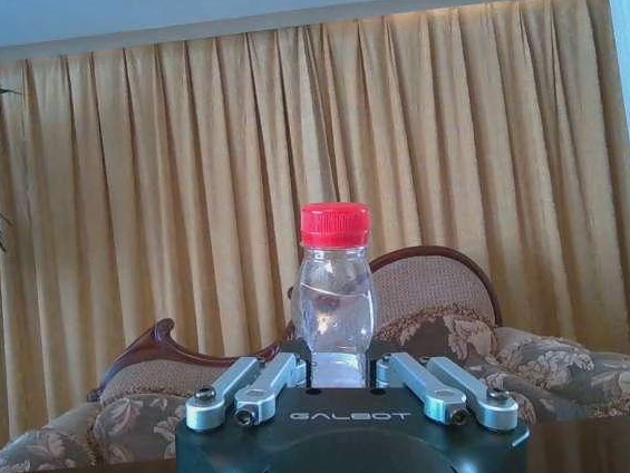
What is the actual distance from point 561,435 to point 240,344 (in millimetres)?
1902

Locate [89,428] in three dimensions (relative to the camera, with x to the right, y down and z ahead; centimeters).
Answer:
(-79.0, 67.6, 149.8)

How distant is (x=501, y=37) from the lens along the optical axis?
7.866 feet

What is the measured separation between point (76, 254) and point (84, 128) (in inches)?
27.24

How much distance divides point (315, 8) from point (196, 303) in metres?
1.640

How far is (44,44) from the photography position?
7.463 feet

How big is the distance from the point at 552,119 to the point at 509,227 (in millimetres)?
628

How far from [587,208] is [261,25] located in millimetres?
1991

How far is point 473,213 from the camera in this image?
231.2 cm

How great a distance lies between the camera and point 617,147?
90.37 inches

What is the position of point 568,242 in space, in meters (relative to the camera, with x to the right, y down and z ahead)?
(1.340, 0.033, 2.299)

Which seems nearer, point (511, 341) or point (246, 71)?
point (511, 341)

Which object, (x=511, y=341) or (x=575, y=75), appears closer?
(x=511, y=341)

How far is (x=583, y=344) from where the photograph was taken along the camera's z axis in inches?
87.68

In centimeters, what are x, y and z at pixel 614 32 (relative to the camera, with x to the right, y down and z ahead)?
(131.7, -89.4, 193.2)

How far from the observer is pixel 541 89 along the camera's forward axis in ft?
7.695

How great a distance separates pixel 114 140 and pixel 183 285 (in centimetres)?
88.0

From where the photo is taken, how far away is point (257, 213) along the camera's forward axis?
7.646 ft

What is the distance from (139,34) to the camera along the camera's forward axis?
2287 millimetres

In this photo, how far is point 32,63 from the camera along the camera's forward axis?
242.5 cm
